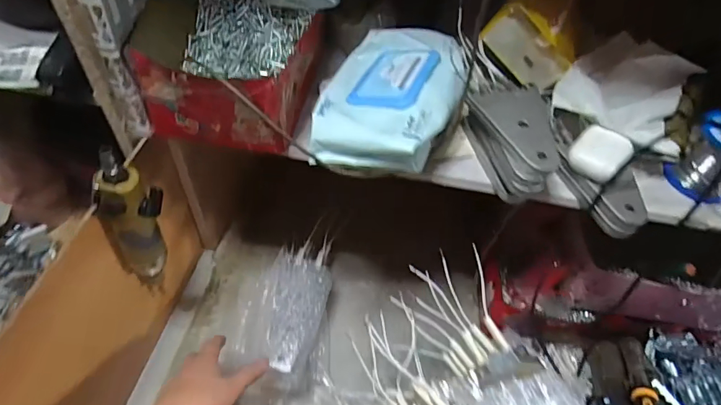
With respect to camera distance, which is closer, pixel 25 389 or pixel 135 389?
pixel 25 389

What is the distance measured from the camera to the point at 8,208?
2.035 feet

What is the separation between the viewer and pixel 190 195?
593 mm

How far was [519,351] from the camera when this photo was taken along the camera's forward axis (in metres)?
0.41

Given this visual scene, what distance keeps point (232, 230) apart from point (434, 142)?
44.3 cm

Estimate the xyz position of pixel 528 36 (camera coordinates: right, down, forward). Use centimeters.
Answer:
(16.6, -16.4, 43.3)

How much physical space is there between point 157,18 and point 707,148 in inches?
21.04

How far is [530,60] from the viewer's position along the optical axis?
44.3cm

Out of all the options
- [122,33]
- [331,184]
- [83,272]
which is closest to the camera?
[122,33]

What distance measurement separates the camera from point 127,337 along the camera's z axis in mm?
514

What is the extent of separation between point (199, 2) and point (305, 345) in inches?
16.34

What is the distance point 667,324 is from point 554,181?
0.32 meters

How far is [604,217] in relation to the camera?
0.38 meters

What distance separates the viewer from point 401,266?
676mm

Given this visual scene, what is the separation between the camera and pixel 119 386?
0.53m

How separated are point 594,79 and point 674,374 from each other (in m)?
0.38

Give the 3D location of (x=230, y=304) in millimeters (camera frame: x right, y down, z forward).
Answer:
(-192, 150, 645)

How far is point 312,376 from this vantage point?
0.55 meters

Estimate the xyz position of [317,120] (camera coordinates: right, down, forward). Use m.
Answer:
(-0.036, -0.069, 0.367)

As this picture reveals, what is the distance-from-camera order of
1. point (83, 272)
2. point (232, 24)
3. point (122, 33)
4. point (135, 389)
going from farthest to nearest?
1. point (135, 389)
2. point (232, 24)
3. point (83, 272)
4. point (122, 33)

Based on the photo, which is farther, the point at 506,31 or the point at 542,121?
the point at 506,31

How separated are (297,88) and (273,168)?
0.34 m

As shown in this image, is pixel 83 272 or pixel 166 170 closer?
pixel 83 272
